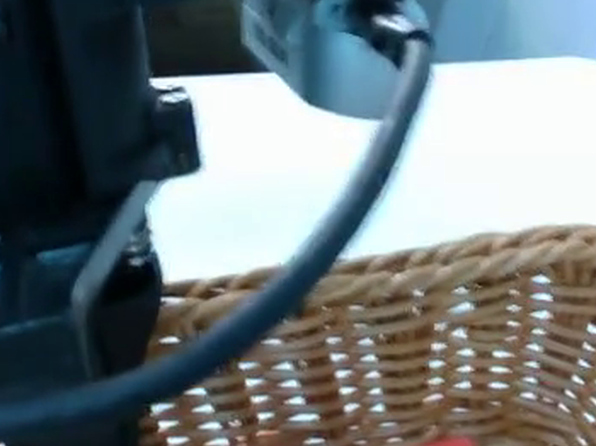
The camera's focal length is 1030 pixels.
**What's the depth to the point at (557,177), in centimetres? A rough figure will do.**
About 73 cm from the camera.

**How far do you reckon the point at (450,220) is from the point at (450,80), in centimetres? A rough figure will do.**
About 14 cm, straight-line.

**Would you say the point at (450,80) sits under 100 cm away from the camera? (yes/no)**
Yes

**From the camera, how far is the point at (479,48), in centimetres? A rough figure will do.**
I'd estimate 104 cm.

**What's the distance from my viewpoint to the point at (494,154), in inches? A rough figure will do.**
Close to 29 in.

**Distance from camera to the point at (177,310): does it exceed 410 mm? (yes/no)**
No

